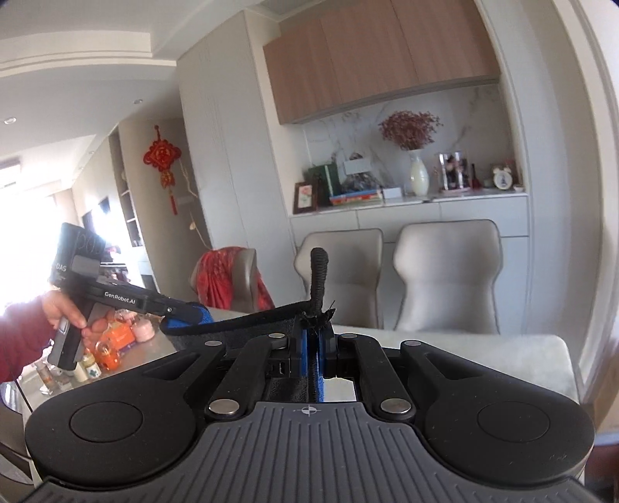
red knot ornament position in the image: (163, 159)
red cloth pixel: (226, 279)
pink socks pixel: no pink socks in this image
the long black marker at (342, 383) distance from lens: no long black marker visible
